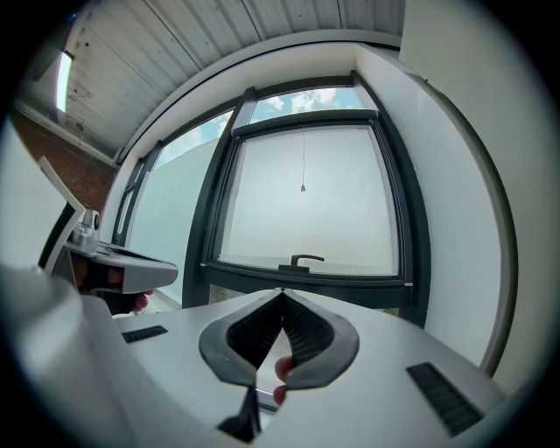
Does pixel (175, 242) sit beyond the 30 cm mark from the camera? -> yes
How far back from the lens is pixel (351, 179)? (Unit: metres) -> Roughly 0.533 m from the viewpoint.
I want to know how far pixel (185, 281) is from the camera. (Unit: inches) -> 19.7 in, roughly.
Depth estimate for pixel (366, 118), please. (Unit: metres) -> 0.495 m or so.
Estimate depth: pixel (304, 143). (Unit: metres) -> Depth: 0.650 m.
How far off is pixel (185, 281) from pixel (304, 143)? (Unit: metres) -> Approximately 0.917 m.
